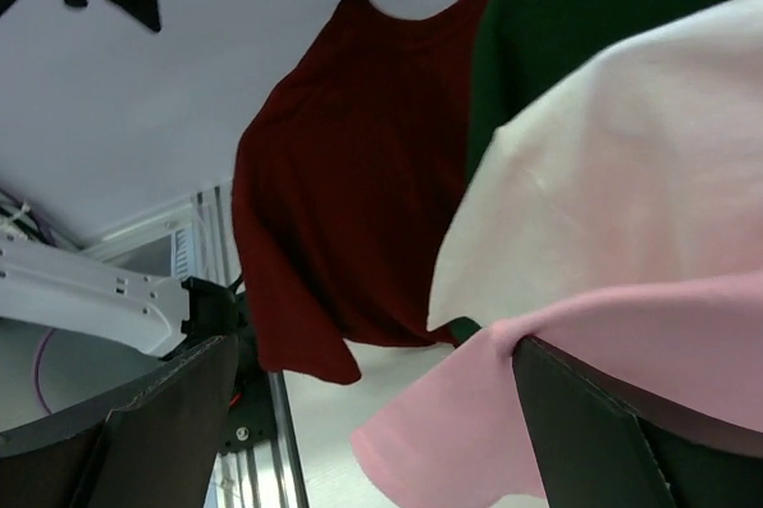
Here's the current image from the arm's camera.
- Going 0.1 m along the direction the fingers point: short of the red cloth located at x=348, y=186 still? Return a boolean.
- true
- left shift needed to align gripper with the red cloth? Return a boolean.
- true
